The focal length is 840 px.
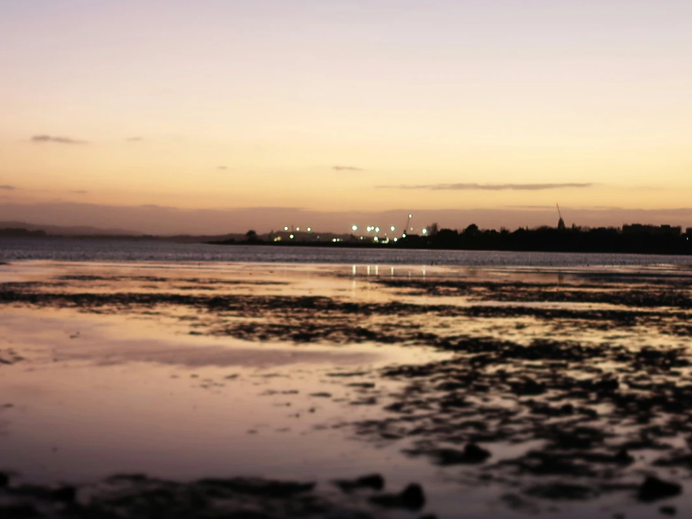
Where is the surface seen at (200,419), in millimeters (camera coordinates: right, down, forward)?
(-2566, 2820, 14915)

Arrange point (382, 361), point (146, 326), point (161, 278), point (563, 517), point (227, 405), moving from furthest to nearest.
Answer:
1. point (161, 278)
2. point (146, 326)
3. point (382, 361)
4. point (227, 405)
5. point (563, 517)

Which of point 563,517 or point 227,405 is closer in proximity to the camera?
point 563,517

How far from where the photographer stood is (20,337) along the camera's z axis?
81.7ft

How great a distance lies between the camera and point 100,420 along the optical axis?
1439cm

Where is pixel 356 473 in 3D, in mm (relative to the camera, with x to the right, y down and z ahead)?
(95, 2870, 11875)

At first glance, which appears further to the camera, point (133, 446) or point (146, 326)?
point (146, 326)

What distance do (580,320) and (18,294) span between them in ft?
88.7

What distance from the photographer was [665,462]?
43.3ft

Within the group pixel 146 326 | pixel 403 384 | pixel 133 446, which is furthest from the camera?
pixel 146 326

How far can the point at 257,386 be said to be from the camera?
60.0 ft

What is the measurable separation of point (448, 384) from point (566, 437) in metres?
4.97

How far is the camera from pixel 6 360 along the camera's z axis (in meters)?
20.5

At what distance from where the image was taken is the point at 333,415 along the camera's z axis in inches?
615

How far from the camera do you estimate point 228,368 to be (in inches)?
810

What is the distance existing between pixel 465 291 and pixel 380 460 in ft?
142

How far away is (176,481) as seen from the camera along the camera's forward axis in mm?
11026

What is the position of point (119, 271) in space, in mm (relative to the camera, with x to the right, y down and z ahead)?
(-19377, 1190, 70854)

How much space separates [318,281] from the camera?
64160 mm

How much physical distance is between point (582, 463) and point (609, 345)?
15.1m

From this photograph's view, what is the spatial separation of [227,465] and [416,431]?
3.77 m

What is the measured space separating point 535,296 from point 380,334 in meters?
23.2

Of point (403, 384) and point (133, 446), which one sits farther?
point (403, 384)
